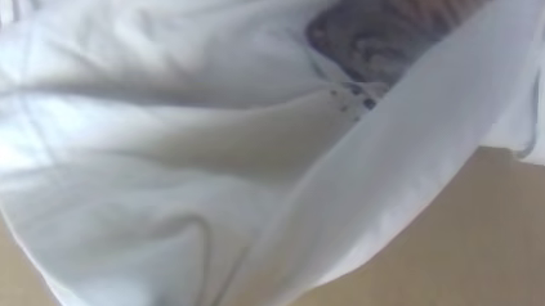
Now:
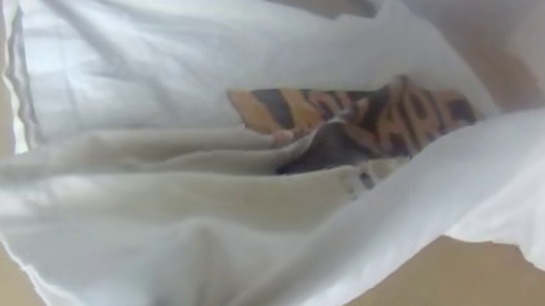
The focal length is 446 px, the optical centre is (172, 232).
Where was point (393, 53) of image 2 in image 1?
out of view
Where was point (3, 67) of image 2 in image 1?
out of view
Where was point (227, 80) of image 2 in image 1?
out of view
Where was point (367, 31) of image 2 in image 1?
out of view
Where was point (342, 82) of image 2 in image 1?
out of view
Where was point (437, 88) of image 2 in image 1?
out of view
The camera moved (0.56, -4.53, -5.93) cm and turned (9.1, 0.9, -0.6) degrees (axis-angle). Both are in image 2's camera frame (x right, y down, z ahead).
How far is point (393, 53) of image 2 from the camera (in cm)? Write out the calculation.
In image 1: out of view, so can't triangulate
Estimated depth: about 44.9 cm
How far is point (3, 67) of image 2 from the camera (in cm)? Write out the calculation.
In image 1: out of view, so can't triangulate
Estimated depth: about 32.4 cm
